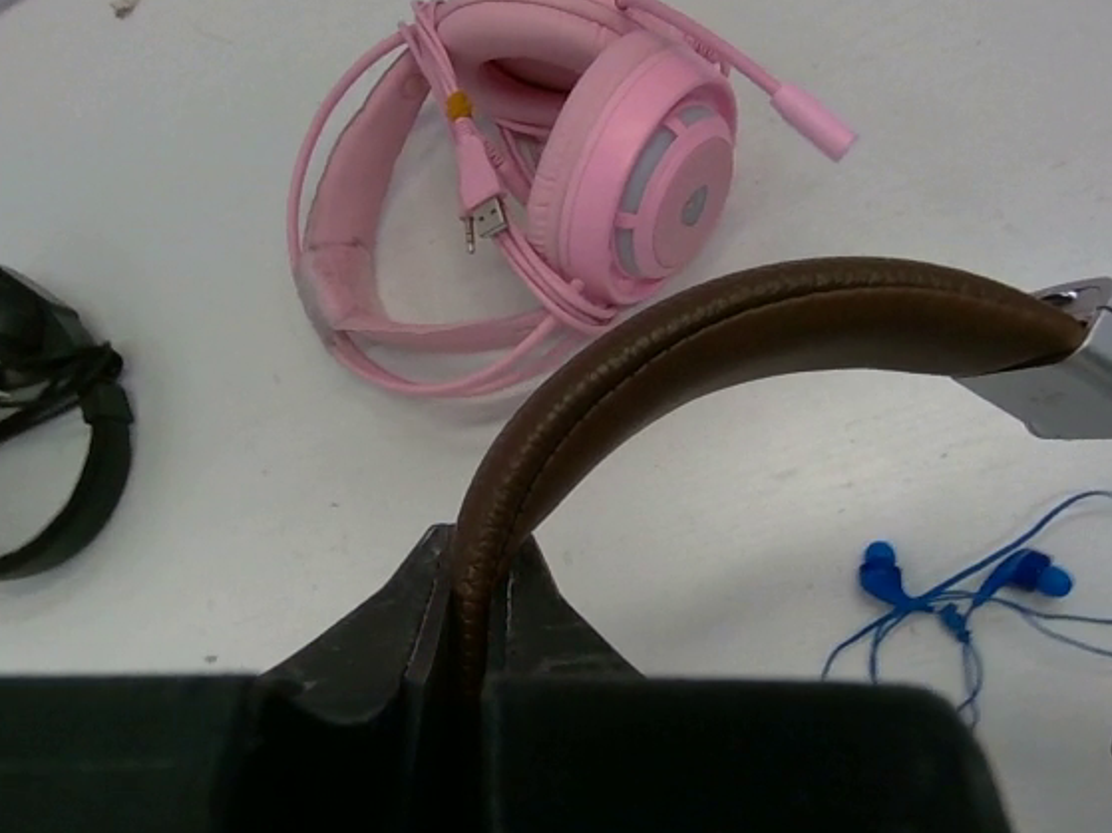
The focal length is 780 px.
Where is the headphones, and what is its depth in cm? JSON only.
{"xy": [603, 94], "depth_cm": 27.8}
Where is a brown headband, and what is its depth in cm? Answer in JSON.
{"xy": [816, 313], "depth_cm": 11.7}
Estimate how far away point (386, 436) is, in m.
0.399
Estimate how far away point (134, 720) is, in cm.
3.4
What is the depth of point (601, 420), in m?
0.114
